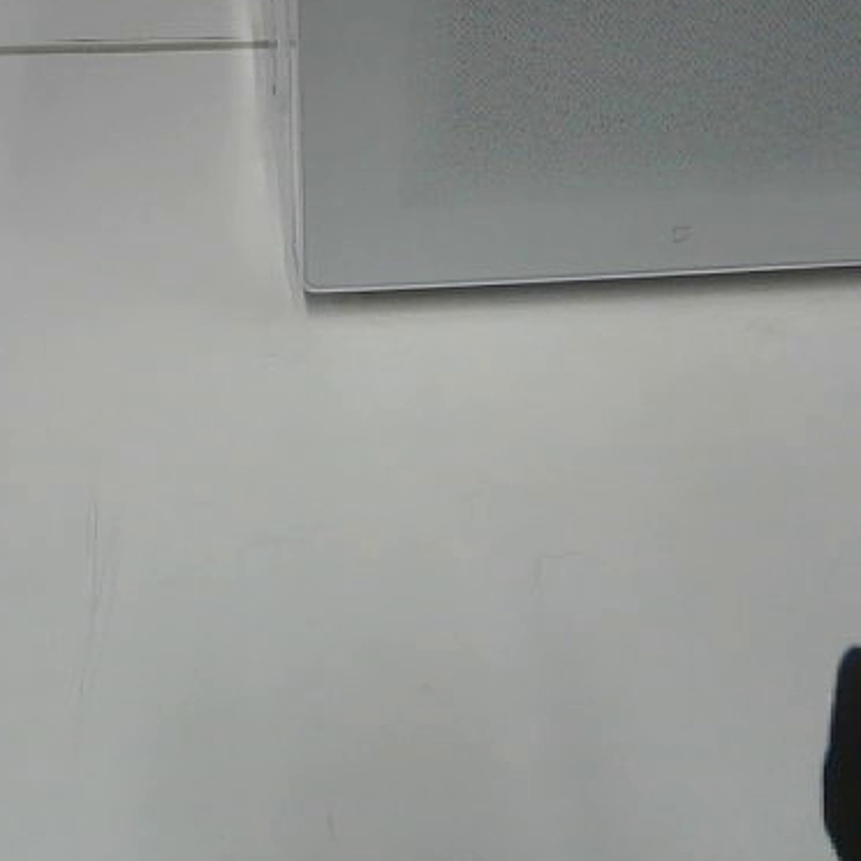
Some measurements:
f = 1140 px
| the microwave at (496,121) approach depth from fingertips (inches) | 14.8 |
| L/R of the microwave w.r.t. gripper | right |
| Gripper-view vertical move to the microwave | up |
